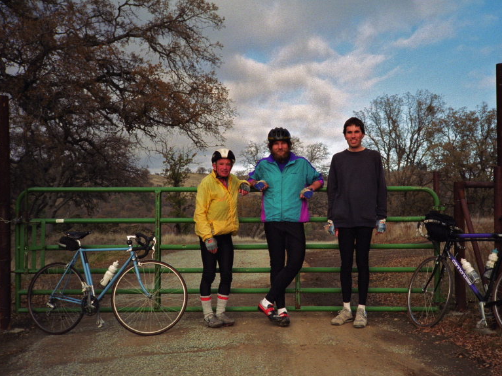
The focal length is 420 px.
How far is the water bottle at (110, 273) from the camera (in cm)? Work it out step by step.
Endpoints: (118, 261), (100, 285)
Physical size: about 34.9 cm
Apparent size = sqrt((118 - 100)^2 + (285 - 261)^2) = 30 px
Depth = focal length * physical size / apparent size = 420 * 34.9 / 30 = 488.6 cm
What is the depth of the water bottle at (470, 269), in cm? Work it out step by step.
Endpoints: (461, 258), (478, 282)
Physical size: about 32.8 cm
Apparent size = sqrt((478 - 461)^2 + (282 - 258)^2) = 29 px
Depth = focal length * physical size / apparent size = 420 * 32.8 / 29 = 475.0 cm
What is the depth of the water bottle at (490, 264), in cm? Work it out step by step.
Endpoints: (496, 249), (484, 277)
Physical size: about 33.7 cm
Apparent size = sqrt((496 - 484)^2 + (277 - 249)^2) = 30 px
Depth = focal length * physical size / apparent size = 420 * 33.7 / 30 = 471.8 cm
